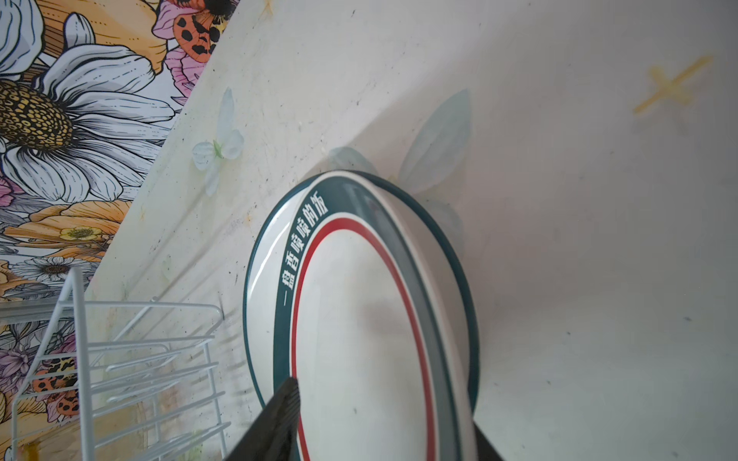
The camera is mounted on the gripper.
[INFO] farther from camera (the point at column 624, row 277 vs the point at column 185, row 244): the point at column 185, row 244
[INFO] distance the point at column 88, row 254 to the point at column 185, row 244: 48 cm
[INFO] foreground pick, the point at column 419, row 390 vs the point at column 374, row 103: the point at column 419, row 390
